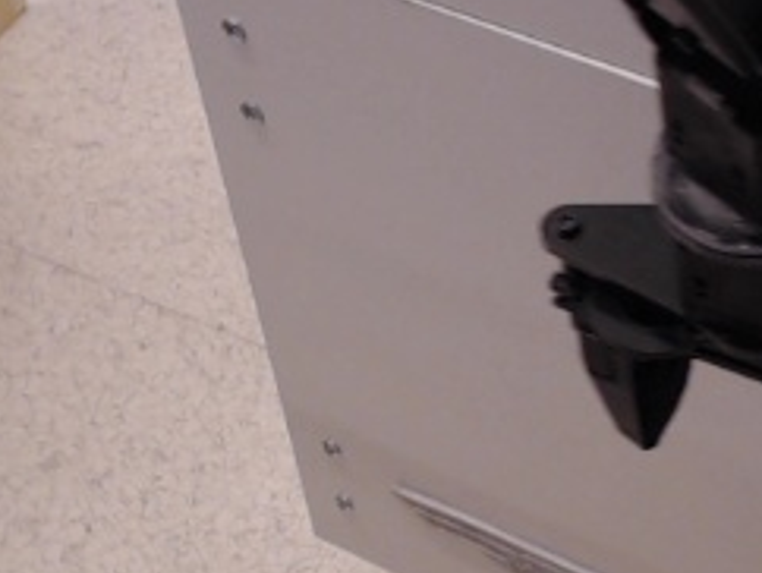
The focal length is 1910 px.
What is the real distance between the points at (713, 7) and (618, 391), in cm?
16.6
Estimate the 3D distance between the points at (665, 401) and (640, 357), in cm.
3.4
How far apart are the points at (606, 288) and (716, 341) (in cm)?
3.4
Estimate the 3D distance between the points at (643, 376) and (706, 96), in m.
0.12
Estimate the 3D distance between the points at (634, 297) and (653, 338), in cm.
1.2
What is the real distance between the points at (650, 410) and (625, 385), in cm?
2.1
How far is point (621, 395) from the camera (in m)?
0.44
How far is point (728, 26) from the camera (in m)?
0.30
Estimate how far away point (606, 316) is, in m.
0.42
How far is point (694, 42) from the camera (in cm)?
30.6
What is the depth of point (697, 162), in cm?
35.9
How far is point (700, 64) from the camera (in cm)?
34.1
